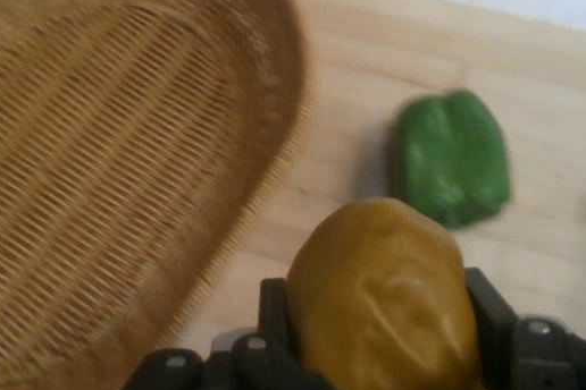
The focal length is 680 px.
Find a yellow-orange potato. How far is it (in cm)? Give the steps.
Location: (388, 303)
Edge pixels: (292, 324), (469, 299)
Size in pixels = sqrt((469 - 292)^2 + (324 - 299)^2) = 179 px
Real size: about 4.1 cm
Depth = focal length * real size / size in pixels = 680 * 4.1 / 179 = 15.6 cm
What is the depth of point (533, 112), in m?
0.462
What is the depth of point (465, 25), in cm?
48.1
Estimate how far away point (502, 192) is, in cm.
38.5
